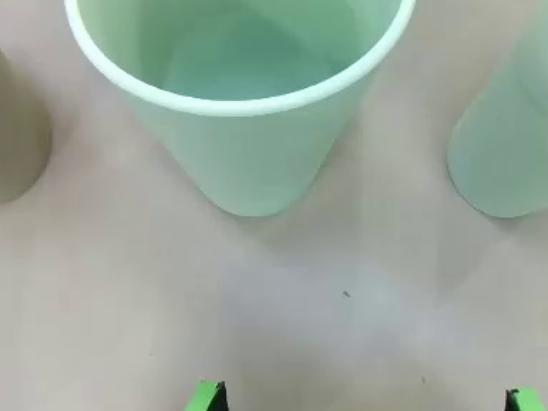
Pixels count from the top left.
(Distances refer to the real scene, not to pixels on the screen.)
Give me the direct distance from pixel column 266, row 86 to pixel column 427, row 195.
Approx. 10.3 centimeters

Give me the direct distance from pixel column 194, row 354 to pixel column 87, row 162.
Approx. 11.8 centimeters

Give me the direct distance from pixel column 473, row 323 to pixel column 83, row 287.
Approx. 20.6 centimeters

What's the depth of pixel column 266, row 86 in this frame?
Approx. 26.3 centimeters

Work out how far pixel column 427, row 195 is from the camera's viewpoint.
Approx. 26.5 centimeters

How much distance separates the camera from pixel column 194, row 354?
Approx. 24.7 centimeters

